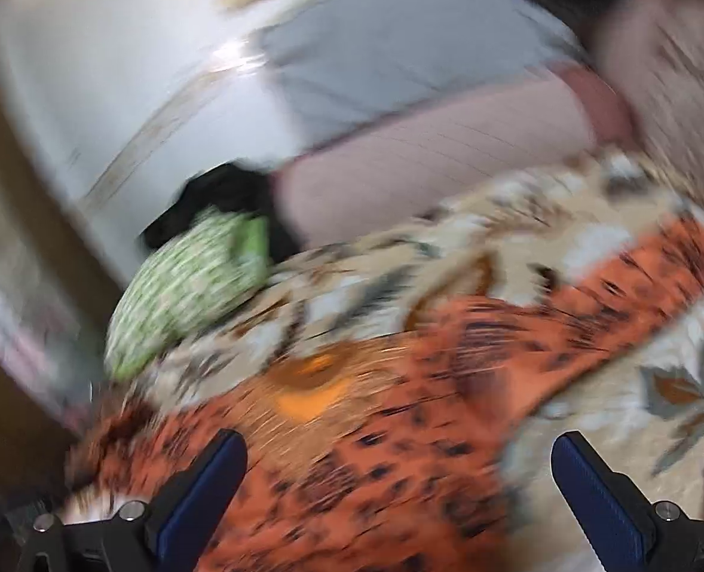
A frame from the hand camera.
[INFO] excess range of the surface at 332,162 relative to the surface at 208,571: 493 mm.
[INFO] the surface at 586,191/the surface at 380,236 farther from lens: The surface at 380,236.
[INFO] the surface at 134,94 distance to camera: 927 mm.
[INFO] sensor-to-surface at 696,474 distance: 148 mm.
[INFO] the surface at 676,462 observed depth: 167 mm.
